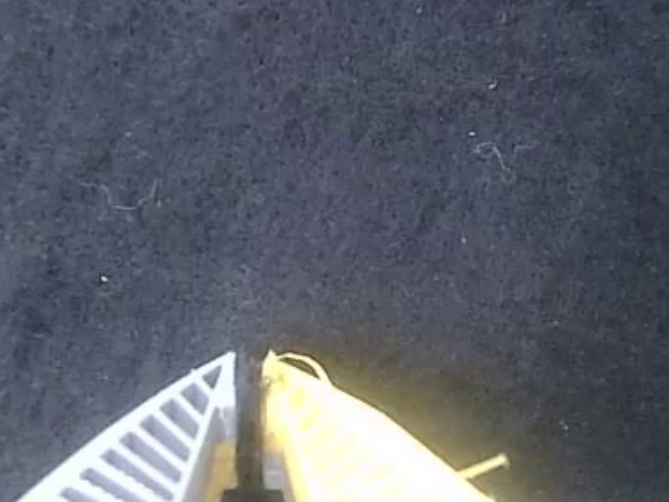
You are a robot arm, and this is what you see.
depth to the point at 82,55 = 15.0 centimetres
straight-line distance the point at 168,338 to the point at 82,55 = 5.4 centimetres
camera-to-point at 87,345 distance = 14.8 centimetres
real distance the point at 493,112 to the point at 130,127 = 6.8 centimetres
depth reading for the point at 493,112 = 15.5 centimetres
